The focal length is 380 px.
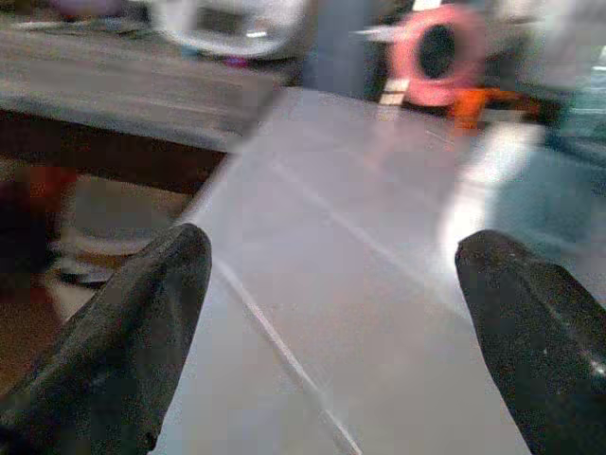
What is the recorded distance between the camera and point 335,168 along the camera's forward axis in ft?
1.20

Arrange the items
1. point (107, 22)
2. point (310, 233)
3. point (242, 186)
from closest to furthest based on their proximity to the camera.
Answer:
point (310, 233), point (242, 186), point (107, 22)

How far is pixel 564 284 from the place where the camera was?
0.07 metres

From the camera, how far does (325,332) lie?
18.0cm

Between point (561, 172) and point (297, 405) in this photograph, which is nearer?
point (297, 405)

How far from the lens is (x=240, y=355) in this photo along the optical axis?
160 mm

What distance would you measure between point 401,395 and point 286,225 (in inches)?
5.25

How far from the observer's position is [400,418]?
0.15 metres

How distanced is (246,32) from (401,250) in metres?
0.58

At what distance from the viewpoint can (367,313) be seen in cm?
19.7

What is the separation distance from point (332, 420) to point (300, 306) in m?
0.06

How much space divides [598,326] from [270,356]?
4.93 inches

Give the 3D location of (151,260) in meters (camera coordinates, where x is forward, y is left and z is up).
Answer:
(0.075, 0.029, -0.007)

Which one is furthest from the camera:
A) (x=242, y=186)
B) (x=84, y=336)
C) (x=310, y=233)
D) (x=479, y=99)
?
(x=479, y=99)

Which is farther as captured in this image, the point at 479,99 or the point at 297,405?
the point at 479,99

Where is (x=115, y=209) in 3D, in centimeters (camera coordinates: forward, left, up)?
(91.1, 44.2, 3.1)

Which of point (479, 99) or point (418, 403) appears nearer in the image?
point (418, 403)

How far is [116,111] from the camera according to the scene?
0.39 metres

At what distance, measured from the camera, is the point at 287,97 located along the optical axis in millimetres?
585

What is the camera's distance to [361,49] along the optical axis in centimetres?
86.9

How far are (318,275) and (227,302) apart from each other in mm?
56

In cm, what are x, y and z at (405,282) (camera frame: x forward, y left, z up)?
(22.5, -6.1, -3.6)

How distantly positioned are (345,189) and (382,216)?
0.05m
